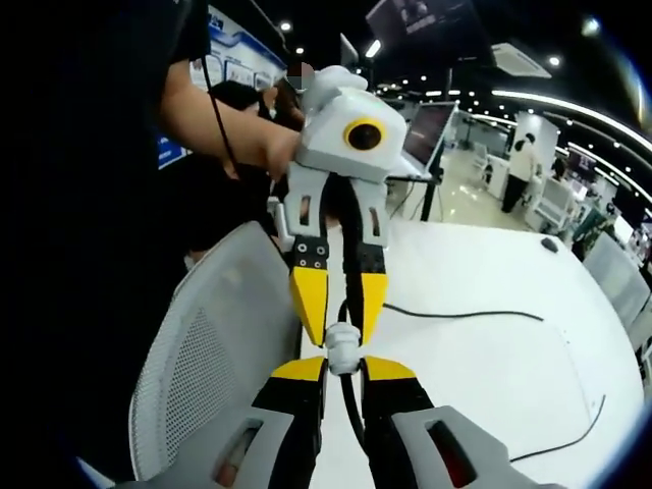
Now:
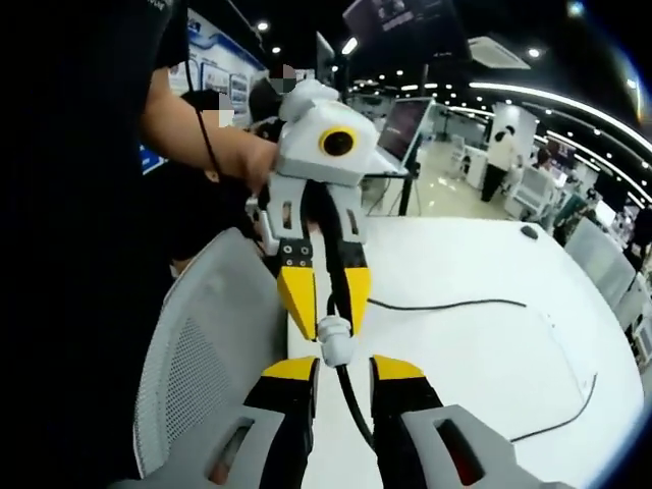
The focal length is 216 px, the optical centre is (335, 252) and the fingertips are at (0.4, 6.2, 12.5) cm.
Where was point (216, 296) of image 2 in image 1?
[230, 290]
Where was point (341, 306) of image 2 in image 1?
[354, 312]
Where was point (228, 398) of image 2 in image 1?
[236, 400]
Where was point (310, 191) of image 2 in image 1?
[332, 185]
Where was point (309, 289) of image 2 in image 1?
[321, 293]
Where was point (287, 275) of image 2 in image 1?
[299, 276]
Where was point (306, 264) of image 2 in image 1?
[320, 265]
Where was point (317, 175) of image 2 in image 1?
[340, 169]
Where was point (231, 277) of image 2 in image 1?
[248, 271]
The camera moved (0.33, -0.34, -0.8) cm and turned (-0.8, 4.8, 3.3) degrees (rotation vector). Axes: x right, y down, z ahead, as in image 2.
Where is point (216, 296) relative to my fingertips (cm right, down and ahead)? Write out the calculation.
Match in image 1: (230, 290)
Lens distortion: too large to triangulate
Estimated depth ≈ 25.7 cm
Right of the camera ≈ -16.1 cm
Down from the camera ≈ 6.0 cm
Offset = (right, down, depth) - fingertips = (-16.1, 6.0, 25.7) - (0.4, 6.2, 12.5) = (-16.5, -0.2, 13.2) cm
If I closed now, would that point be between the fingertips? no
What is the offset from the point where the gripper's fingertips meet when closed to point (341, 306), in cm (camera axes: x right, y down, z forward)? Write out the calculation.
Match in image 1: (354, 312)
Lens distortion: small
Without the rotation = (354, 312) rotated by (0.8, -4.8, -3.3) degrees = (339, 308)
Disparity in x = 339 - 341 = -2 px, too small to triangulate
Estimated depth ≈ 16.5 cm
Right of the camera = (x - centre x) · depth / focal length = (341 - 335) · 16.5 / 216 = 0.5 cm
Down from the camera = (y - centre y) · depth / focal length = (306 - 252) · 16.5 / 216 = 4.1 cm
Offset = (right, down, depth) - fingertips = (0.5, 4.1, 16.5) - (0.4, 6.2, 12.5) = (0.1, -2.1, 4.0) cm
If I closed now, would that point be between the fingertips? no
